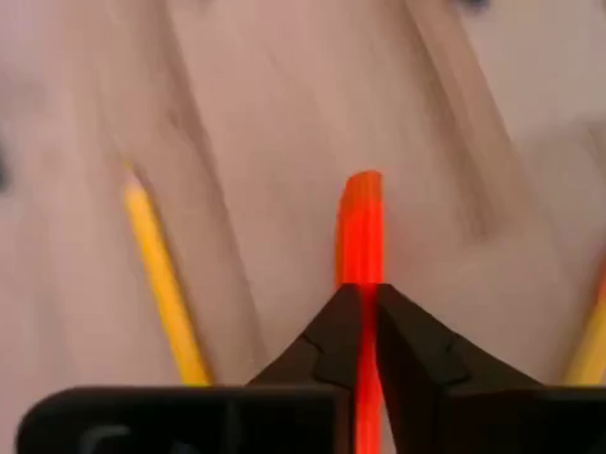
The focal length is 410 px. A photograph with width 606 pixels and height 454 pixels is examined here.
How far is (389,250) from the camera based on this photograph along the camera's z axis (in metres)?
0.128

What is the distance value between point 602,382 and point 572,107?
0.274 ft

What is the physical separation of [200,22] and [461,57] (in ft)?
0.307

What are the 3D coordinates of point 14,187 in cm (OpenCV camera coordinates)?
(-10.5, -1.4, 15.7)

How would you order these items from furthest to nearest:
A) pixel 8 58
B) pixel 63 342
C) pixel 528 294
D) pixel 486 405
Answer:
pixel 8 58, pixel 63 342, pixel 528 294, pixel 486 405

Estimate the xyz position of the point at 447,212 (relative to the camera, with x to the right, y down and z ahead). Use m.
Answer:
(0.045, -0.005, 0.126)

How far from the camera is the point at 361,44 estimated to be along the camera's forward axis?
13.9cm

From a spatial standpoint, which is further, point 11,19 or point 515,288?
point 11,19

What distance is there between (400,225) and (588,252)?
0.185 ft

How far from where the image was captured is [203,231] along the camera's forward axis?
5.52 inches

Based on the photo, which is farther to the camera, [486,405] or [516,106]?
[516,106]

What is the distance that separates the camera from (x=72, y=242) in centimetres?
14.9

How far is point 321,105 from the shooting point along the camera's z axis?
13.9cm

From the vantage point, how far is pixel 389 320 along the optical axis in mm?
87

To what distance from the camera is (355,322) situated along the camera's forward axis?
0.081m

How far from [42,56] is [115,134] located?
0.152ft

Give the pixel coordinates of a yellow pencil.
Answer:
[166,284]

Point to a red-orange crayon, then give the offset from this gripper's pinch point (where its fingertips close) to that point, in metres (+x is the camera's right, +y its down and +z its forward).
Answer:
(360, 228), offset (-0.001, -0.018, 0.015)

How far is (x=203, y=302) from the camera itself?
0.137 m
